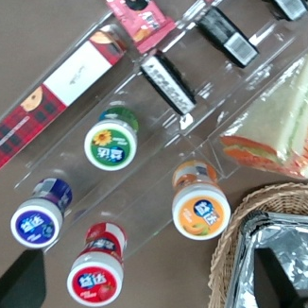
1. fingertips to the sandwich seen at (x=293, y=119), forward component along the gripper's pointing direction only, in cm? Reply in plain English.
For the fingertips to be even with the sandwich seen at (x=293, y=119), the arm must advance 17.6 centimetres.
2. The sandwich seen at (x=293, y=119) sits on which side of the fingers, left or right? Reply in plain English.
The side of the gripper that the sandwich seen at (x=293, y=119) is on is the right.
